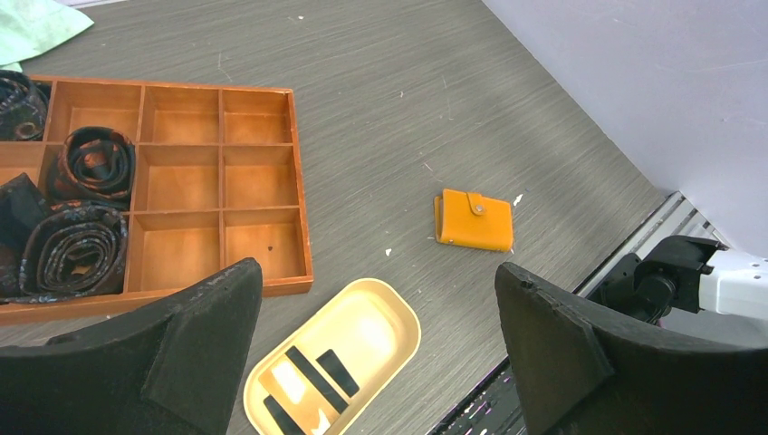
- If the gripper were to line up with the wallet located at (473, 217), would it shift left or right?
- right
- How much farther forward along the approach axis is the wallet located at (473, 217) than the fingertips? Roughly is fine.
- approximately 27cm
